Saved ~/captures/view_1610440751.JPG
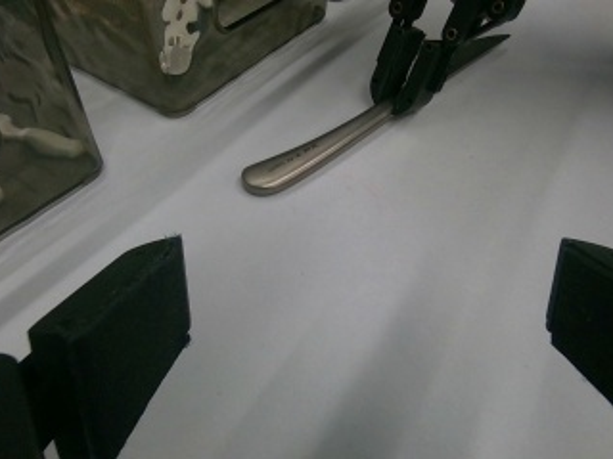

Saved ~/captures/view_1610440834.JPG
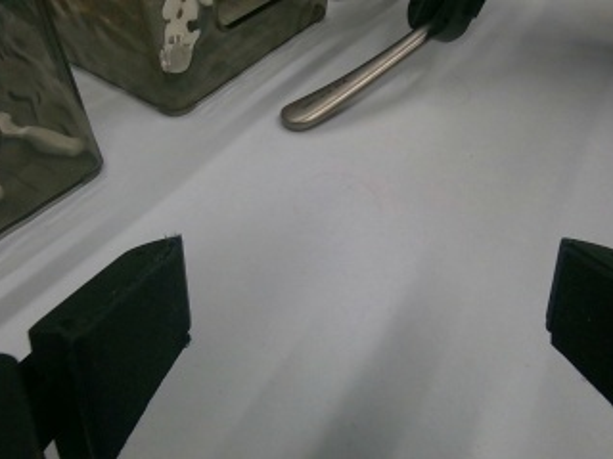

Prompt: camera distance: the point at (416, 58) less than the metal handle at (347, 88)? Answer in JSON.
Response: {"result": false}

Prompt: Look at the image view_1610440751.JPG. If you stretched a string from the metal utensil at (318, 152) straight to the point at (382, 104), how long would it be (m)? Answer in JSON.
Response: {"result_m": 0.05}

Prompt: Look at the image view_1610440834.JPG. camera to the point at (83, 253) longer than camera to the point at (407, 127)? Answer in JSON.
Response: {"result": false}

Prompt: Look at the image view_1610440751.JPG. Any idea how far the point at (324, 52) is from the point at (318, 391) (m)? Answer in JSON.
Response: {"result_m": 0.21}

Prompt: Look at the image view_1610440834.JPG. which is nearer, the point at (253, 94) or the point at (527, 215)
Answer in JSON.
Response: {"result": "point at (527, 215)"}

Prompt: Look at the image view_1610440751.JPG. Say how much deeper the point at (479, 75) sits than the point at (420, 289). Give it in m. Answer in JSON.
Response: {"result_m": 0.10}

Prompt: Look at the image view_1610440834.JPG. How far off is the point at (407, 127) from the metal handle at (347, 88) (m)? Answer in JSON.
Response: {"result_m": 0.04}

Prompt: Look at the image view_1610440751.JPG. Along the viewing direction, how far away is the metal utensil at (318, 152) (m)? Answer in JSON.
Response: {"result_m": 0.20}

